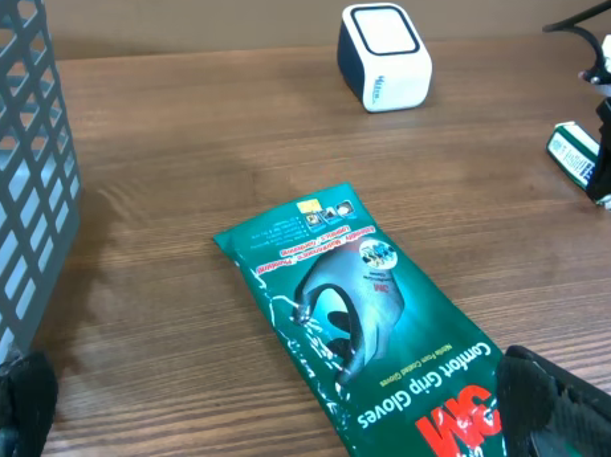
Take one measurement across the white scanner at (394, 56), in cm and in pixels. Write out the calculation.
Actual size ≈ 11.1 cm
Edges: (338, 60), (428, 54)
Apparent size = √((428 − 338)² + (60 − 54)²) = 90 px
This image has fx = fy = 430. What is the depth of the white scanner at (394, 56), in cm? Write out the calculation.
Distance from the camera = focal length × actual size ÷ apparent size = 430 × 11.1 ÷ 90 = 53.0 cm
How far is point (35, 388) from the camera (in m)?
0.085
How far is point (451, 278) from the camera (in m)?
0.358
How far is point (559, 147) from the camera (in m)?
0.468
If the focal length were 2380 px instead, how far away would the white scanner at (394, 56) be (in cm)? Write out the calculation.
Distance from the camera = focal length × actual size ÷ apparent size = 2380 × 11.1 ÷ 90 = 293.5 cm
